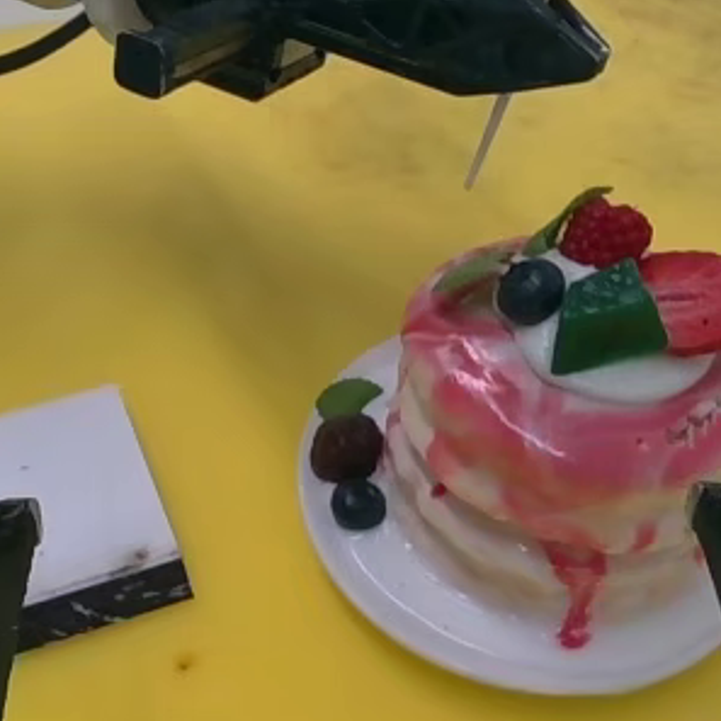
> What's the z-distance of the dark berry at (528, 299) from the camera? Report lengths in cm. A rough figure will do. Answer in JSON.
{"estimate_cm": 20}
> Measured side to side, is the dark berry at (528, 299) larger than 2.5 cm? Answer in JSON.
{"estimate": false}
